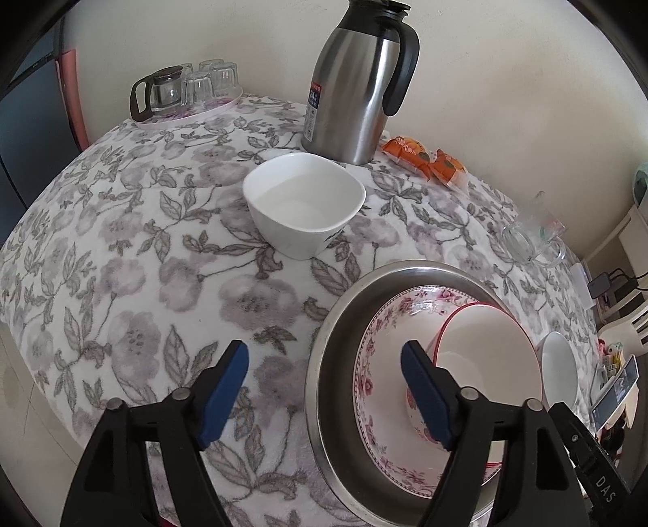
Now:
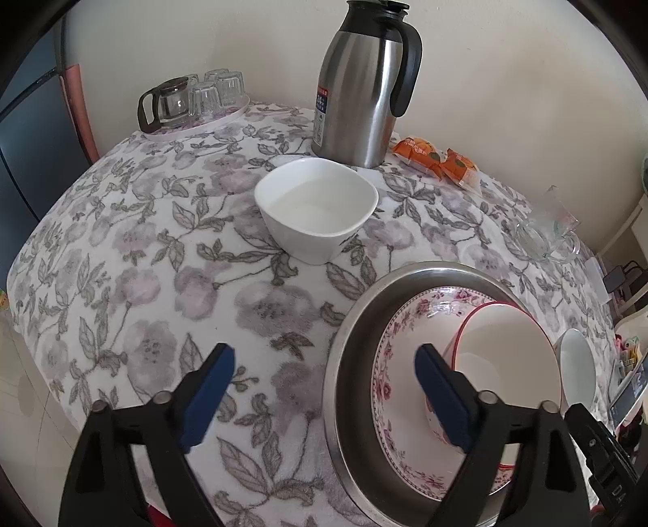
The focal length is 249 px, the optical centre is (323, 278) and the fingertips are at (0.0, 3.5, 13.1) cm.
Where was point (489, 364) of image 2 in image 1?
[470, 363]
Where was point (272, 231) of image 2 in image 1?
[258, 225]
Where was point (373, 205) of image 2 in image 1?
[360, 202]
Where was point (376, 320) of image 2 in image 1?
[359, 316]
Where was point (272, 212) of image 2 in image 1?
[259, 205]
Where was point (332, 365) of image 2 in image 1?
[314, 360]
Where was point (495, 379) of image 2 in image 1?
[476, 377]
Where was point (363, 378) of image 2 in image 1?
[345, 374]
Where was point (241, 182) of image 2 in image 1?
[230, 174]
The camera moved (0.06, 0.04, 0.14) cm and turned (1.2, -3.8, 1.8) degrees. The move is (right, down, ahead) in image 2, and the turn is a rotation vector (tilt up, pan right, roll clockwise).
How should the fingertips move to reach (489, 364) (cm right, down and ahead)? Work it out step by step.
Match in image 1: (470, 363)
Lens distortion: too large to triangulate
Depth by eye ≈ 18.6 cm
Right of the camera ≈ 15.6 cm
Down from the camera ≈ 8.1 cm
From the fingertips = (right, down, depth) - fingertips = (15.6, 8.1, 18.6) - (0.0, 3.5, 13.1) = (15.6, 4.6, 5.5) cm
Between the fingers? no
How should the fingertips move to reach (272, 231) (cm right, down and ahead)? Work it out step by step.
Match in image 1: (258, 225)
Lens distortion: small
Corrected for the turn = (258, 225) rotated by (-1.2, 3.8, -1.8) degrees = (274, 233)
Parallax in x = 274 - 272 = 2 px, too small to triangulate
Depth by eye ≈ 23.8 cm
Right of the camera ≈ -5.0 cm
Down from the camera ≈ -4.6 cm
From the fingertips = (right, down, depth) - fingertips = (-5.0, -4.6, 23.8) - (0.0, 3.5, 13.1) = (-5.0, -8.1, 10.7) cm
Between the fingers? no
